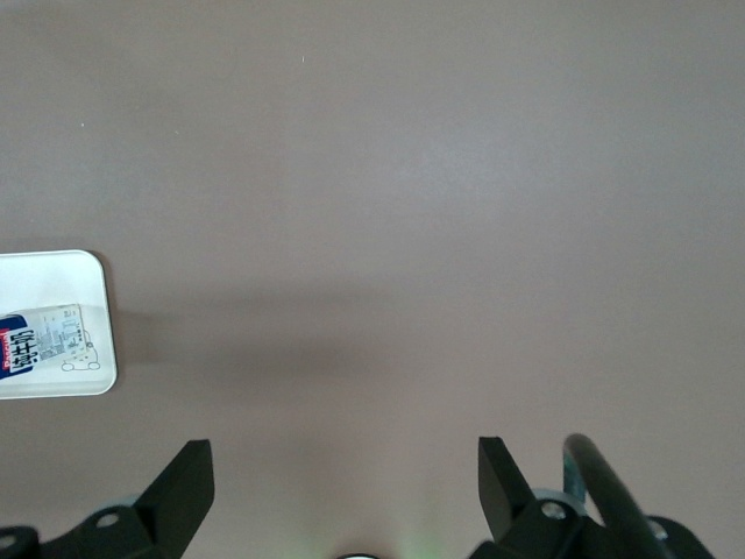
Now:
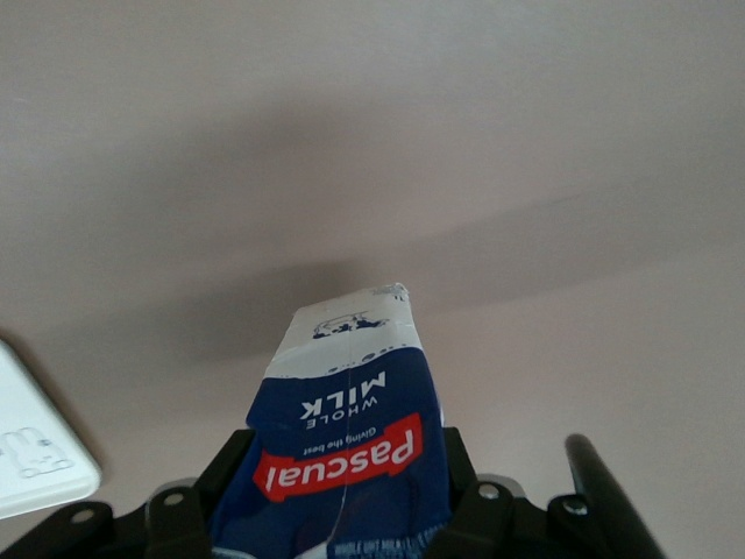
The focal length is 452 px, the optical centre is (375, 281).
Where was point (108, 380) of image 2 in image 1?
[151, 309]
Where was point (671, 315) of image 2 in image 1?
[522, 346]
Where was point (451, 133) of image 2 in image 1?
[398, 201]
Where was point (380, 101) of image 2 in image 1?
[363, 176]
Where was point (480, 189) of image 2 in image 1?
[410, 236]
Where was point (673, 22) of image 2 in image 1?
[520, 170]
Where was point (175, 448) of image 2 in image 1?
[173, 373]
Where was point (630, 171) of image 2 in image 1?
[497, 245]
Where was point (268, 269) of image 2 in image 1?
[276, 256]
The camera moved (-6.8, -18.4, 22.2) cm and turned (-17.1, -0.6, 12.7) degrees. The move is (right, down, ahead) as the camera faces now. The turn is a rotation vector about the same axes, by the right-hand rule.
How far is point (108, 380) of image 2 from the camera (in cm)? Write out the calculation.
Same point in image 1: (151, 309)
Lens distortion: small
Corrected for the turn = (151, 309) rotated by (17.1, 0.6, -12.7) degrees = (151, 223)
Parallax in y = 223 - 380 = -157 px
Pixels from centre = 223 - 281 = -58 px
Depth = (focal length · move down - pixels from centre · move ahead) / parallax = (452 · (-18.4) - (-58) · 22.2) / (-157) = (-8316.8 - (-1287.6)) / (-157) = -7029.2 / (-157) = 44.8 cm
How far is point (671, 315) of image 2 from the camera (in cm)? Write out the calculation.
Same point in image 1: (522, 346)
Lens distortion: small
Corrected for the turn = (522, 346) rotated by (17.1, 0.6, -12.7) degrees = (525, 176)
Parallax in x = 525 - 671 = -146 px
Pixels from centre = 525 - 375 = 150 px
Depth = (focal length · move right - pixels from centre · move ahead) / parallax = (452 · (-6.8) - 150 · 22.2) / (-146) = (-3073.6 - 3330) / (-146) = -6403.6 / (-146) = 43.9 cm
